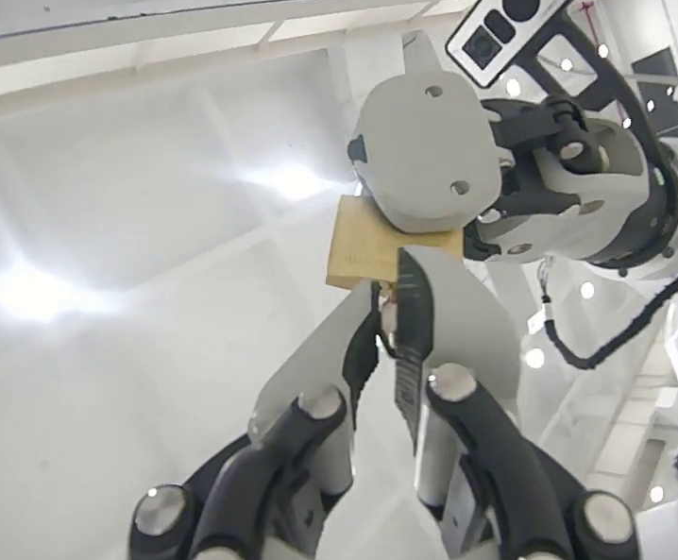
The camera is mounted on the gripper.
viewer distance to the point at (103, 440):
3.52 meters
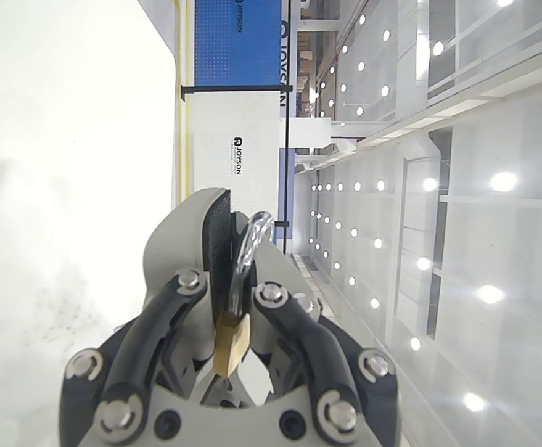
viewer distance to the point at (130, 232):
0.45 meters
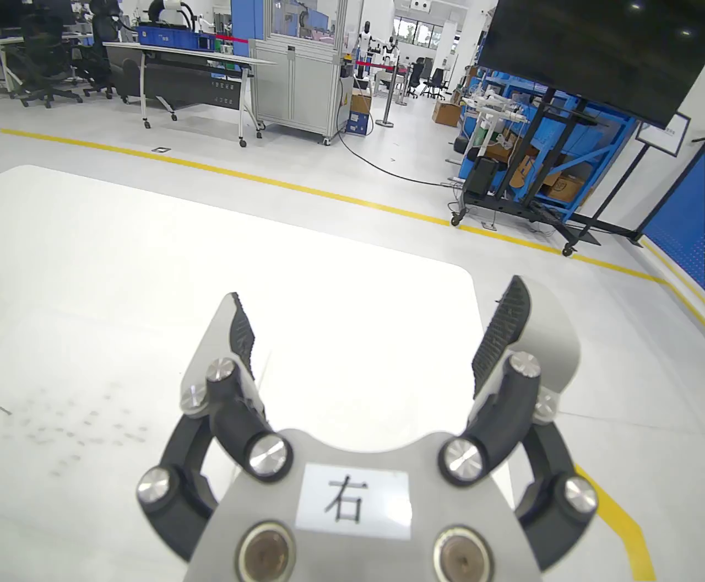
viewer distance to the table near (166, 247):
0.46 meters
